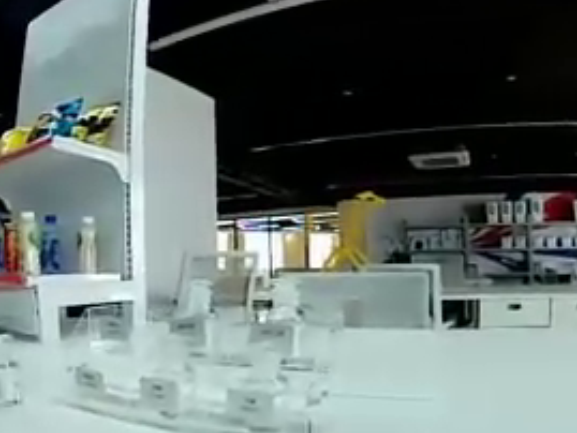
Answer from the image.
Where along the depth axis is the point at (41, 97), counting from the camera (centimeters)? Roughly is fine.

159

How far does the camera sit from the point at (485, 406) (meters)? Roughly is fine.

0.47

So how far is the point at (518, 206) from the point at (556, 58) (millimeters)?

2142

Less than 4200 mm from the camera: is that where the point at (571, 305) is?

yes

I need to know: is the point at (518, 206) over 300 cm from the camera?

yes

